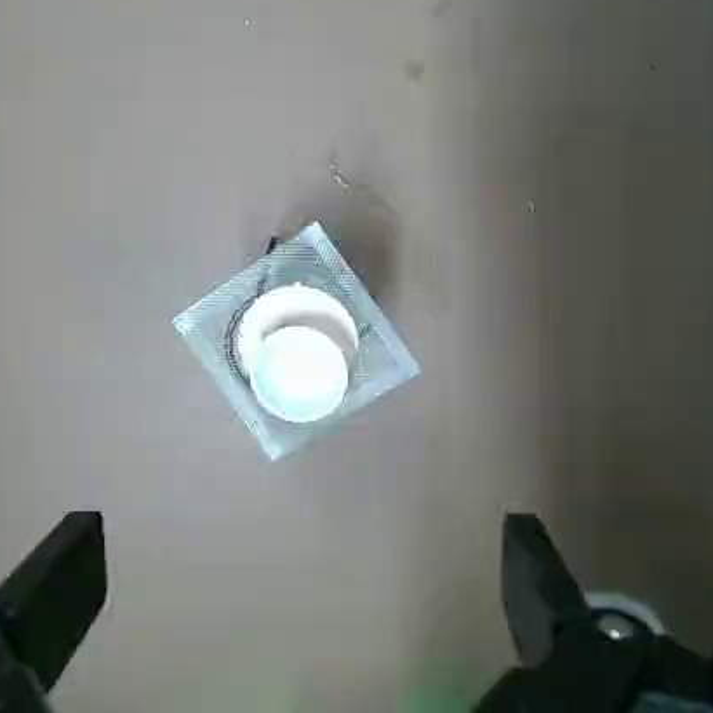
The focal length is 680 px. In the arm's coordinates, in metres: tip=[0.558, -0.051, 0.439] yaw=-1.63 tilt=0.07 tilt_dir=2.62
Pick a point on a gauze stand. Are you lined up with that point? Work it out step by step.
Gauze stand: pixel (301, 374)
Where the gripper would land: (353, 294)
Error right in the image ≈ -0.034 m
Error up in the image ≈ -0.050 m
Image right, in the arm's axes = (cos(yaw), sin(yaw)) = (cos(-1.63), sin(-1.63)) = (-0.059, -0.998)
Image up, in the arm's axes = (-sin(yaw), cos(yaw)) = (0.998, -0.059)
Move = error right * image right + error up * image up = -0.034 * (-0.059, -0.998) + (-0.050) * (0.998, -0.059) = (-0.048, 0.037) m
Goal = tip + move = (0.558, -0.051) + (-0.048, 0.037) = (0.510, -0.014) m
Length of the move = sqrt((-0.048)^2 + 0.037^2) = 0.061 m
Lined up (within 0.02 m)? 0.061 >= 0.02, so no
